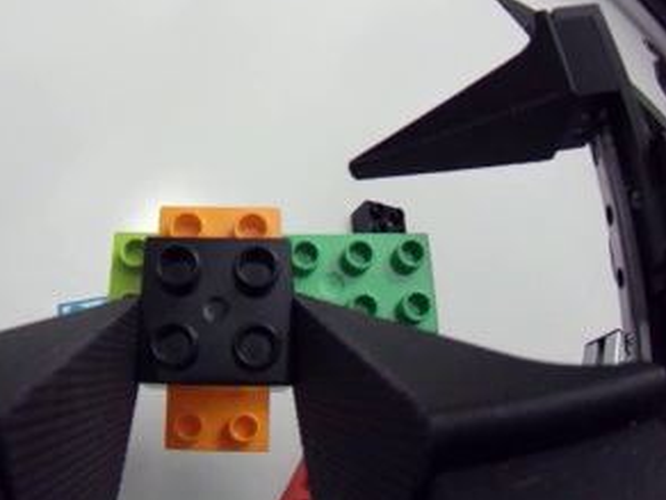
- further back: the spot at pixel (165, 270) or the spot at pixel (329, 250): The spot at pixel (329, 250)
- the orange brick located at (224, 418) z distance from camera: 5.7 inches
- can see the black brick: Yes
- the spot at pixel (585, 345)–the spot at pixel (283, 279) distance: 16.5 inches
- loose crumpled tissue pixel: Not visible
